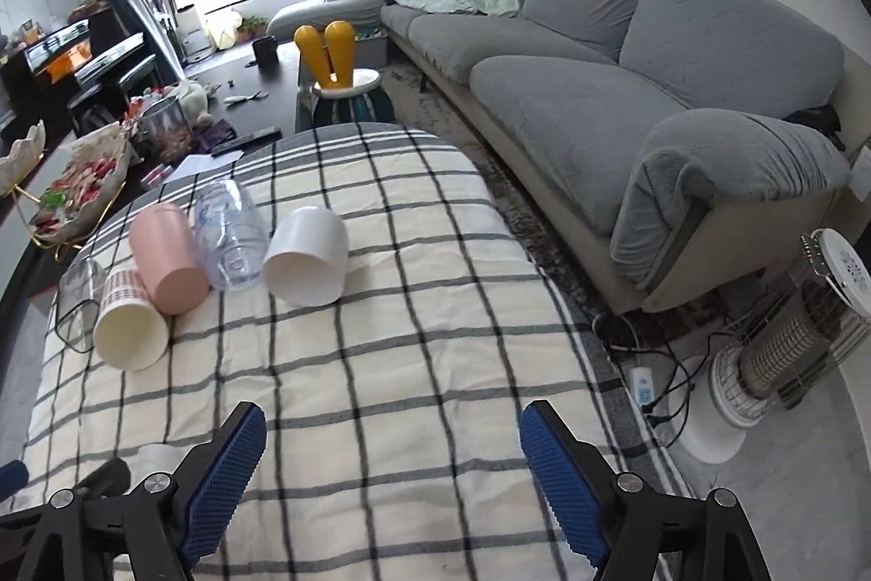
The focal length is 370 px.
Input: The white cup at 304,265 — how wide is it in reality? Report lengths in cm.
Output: approx. 6.2 cm
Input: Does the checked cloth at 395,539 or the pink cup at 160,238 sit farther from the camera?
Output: the pink cup
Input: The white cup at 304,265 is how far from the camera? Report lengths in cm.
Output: approx. 27.4 cm
